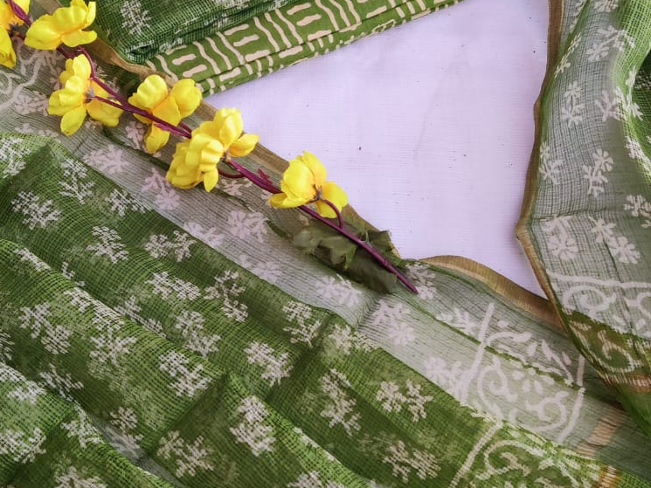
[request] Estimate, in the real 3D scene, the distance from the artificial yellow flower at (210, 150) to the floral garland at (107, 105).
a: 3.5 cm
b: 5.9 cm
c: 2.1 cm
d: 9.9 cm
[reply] d
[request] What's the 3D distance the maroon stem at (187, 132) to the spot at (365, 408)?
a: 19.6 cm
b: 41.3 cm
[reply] a
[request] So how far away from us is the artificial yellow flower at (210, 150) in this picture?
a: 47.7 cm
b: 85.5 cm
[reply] b
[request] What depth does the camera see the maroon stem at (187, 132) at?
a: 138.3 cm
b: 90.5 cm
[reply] b
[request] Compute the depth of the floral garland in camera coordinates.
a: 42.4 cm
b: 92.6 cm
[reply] b
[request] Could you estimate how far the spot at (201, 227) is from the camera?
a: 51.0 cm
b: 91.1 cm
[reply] b
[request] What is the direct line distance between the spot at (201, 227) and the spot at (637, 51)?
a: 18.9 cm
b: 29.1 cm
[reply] b
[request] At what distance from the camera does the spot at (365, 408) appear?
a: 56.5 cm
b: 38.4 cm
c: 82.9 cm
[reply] c
